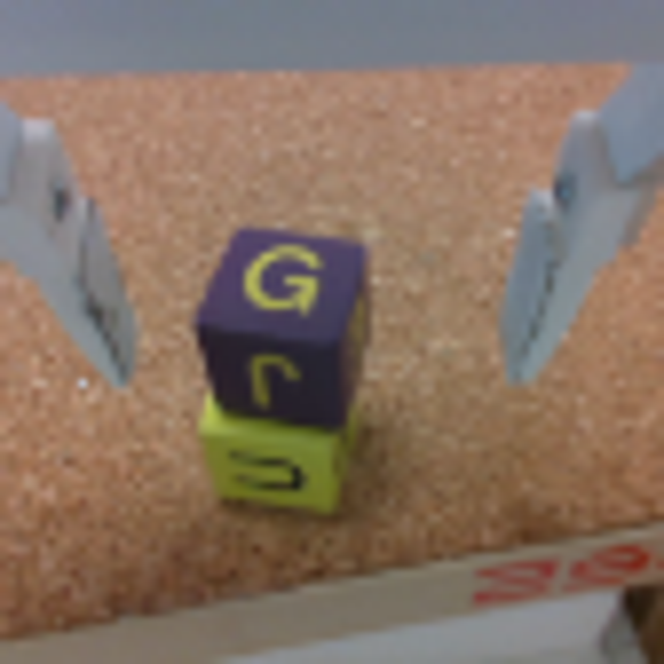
Question: Looking at this photo, what's the depth of the point at (x=320, y=470) in cm?
Answer: 22.2

Question: Give me the range from the camera to the yellow cube seen at (x=280, y=454). (in cm)
Answer: 22.0

Question: Are the camera and the point at (x=90, y=628) less than 52 cm apart? Reply YES or NO.
Answer: YES.

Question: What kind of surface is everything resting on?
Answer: A speckled brown, cork-like surface

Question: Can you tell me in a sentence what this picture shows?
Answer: Two lettered blocks, a purple one on top of a yellow-green one, are stacked on a speckled brown surface between the open jaws of a gripper.

Question: Can you tell if the point at (x=375, y=193) is closer to the camera than the cork worktop seen at (x=122, y=438)? Reply YES or NO.
Answer: NO.

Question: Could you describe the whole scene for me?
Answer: A purple block with yellow letters sits on a yellow-green block with a black marking, and both rest on a speckled, cork-like surface. Grey gripper jaws reach in from the left and right sides, wide open. Along the bottom runs a pale edge with some red markings at the right.

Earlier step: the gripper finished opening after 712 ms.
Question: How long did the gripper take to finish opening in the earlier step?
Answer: 712 ms

